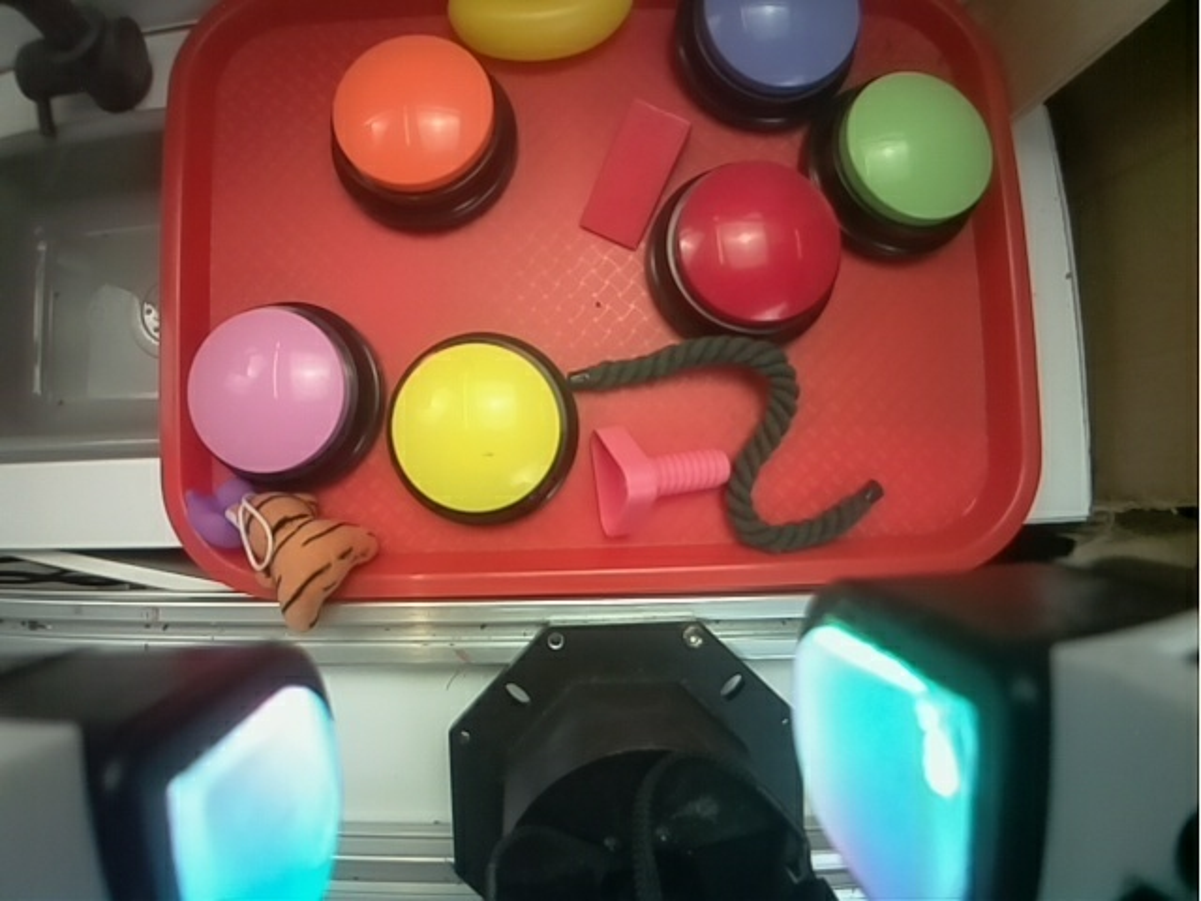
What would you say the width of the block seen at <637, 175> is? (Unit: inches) 1.2
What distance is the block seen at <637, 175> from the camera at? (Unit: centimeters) 28.4
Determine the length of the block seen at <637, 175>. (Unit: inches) 2.4
